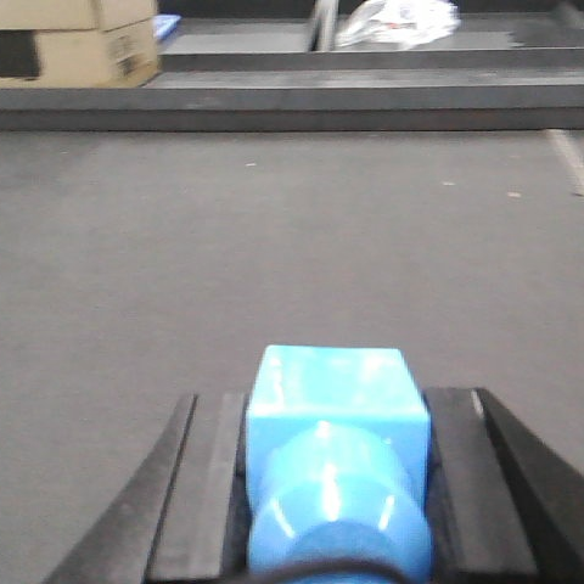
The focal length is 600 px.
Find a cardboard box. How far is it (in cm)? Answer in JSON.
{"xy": [119, 57], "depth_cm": 106.1}
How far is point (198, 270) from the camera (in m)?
0.740
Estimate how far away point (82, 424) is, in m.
0.557
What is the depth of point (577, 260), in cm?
74.2
